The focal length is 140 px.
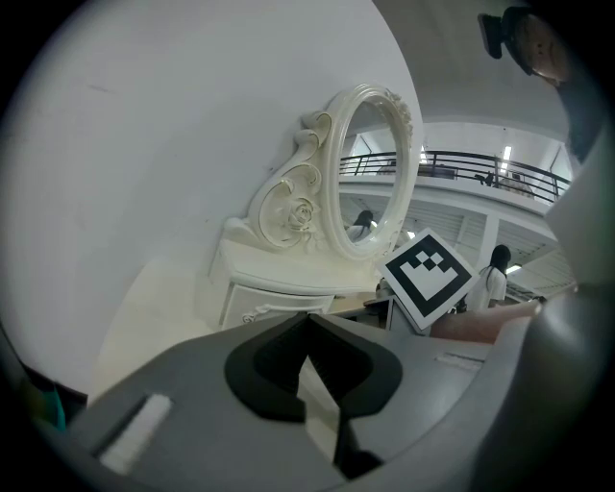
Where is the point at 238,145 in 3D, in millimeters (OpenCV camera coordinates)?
(-126, -184, 226)

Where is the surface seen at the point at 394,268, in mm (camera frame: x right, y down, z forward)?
(70, 20, 104)

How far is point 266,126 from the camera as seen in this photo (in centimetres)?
24.0

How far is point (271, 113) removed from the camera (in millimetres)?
234

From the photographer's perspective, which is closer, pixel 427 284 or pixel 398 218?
pixel 427 284

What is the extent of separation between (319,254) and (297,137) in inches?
11.22

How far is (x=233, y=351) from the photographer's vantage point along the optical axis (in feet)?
0.174

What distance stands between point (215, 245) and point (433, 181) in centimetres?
345.0

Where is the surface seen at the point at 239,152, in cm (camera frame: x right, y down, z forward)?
(-12.5, -17.2, 23.1)

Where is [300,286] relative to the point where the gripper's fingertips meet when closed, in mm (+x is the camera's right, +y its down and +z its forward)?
(-16, 2, 72)

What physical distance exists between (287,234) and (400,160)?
68.1 cm

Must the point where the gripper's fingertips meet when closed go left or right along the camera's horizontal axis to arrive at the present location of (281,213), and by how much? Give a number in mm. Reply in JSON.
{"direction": "left", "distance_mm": 58}

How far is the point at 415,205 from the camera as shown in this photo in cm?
274.8

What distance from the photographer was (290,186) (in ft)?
0.888

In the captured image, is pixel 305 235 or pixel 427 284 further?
pixel 305 235

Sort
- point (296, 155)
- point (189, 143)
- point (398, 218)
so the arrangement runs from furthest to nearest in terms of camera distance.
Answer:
point (398, 218) > point (296, 155) > point (189, 143)

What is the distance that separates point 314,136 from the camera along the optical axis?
0.843 ft

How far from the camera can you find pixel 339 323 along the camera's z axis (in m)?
0.089

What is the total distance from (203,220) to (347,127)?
38.1cm

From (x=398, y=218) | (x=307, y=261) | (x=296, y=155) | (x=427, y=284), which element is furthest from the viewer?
(x=398, y=218)

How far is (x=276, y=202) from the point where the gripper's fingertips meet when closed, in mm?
220

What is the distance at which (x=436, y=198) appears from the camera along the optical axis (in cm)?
212.5

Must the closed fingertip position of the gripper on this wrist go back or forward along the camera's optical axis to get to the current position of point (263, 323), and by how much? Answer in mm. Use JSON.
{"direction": "back", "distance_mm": 24}

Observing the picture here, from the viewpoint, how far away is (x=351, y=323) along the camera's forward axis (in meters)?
0.088

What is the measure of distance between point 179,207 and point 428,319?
344 mm

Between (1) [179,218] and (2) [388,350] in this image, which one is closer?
(2) [388,350]

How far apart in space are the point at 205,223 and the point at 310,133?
26.9 cm
